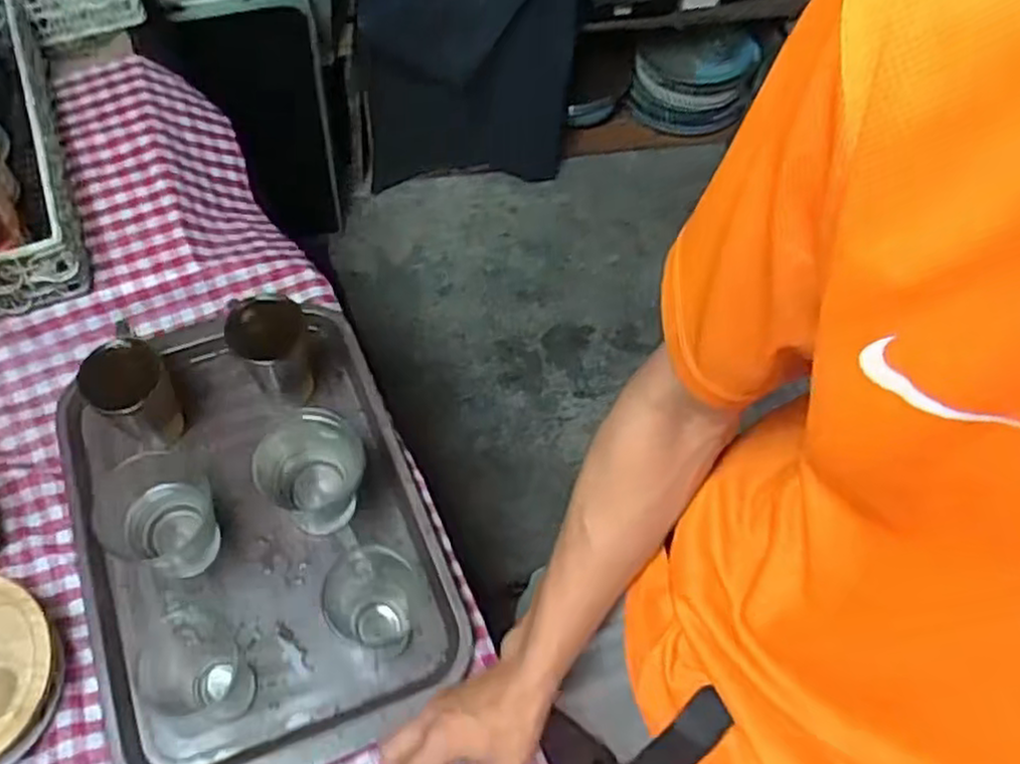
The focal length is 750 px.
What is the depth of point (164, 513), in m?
0.618
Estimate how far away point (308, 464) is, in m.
0.626
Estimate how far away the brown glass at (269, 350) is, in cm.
71.1
